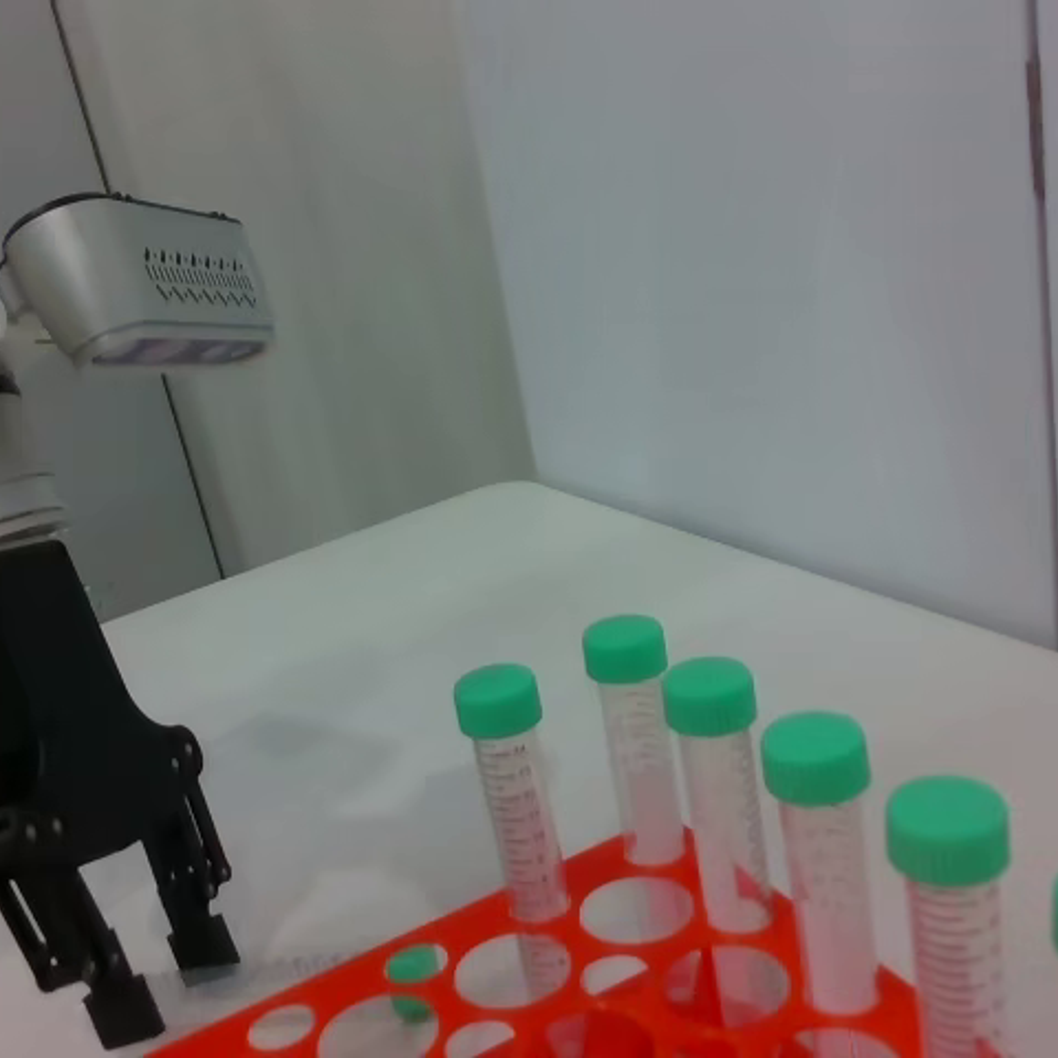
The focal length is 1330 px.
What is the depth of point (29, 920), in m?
0.401
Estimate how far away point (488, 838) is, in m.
0.514
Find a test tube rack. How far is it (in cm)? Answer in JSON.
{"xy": [638, 1019], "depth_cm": 31.8}
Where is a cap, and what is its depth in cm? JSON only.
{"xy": [946, 821], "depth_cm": 23.4}
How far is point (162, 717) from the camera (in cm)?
67.2
